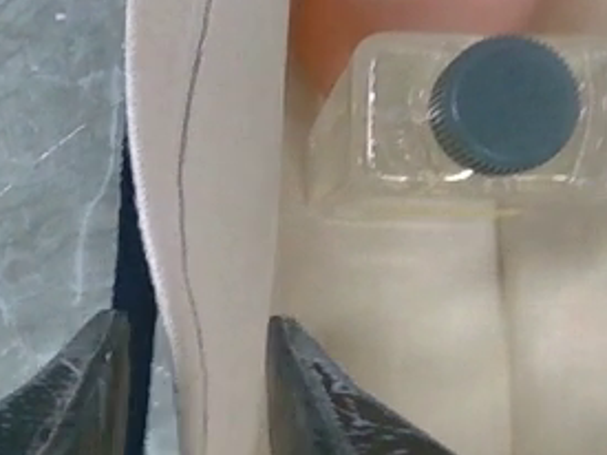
1. Say which is more distant from the camera: the spot at pixel (369,290) or the spot at pixel (546,122).
spot at pixel (369,290)
2. Say which is more distant from the camera: the spot at pixel (208,440) or the spot at pixel (546,237).
spot at pixel (546,237)
3. How far into the scene is the spot at pixel (418,263), counting from the camera in inches? Just the number.
15.8
4. Say the depth of the spot at pixel (418,405). Report lengths in inches. Just the number.
15.7
5. depth of the spot at pixel (40,120)
Report lengths in inches. Just the number.
15.4
6. How far are the spot at pixel (546,237) and the spot at pixel (369,290) from each other in inches? Just the number.
3.1
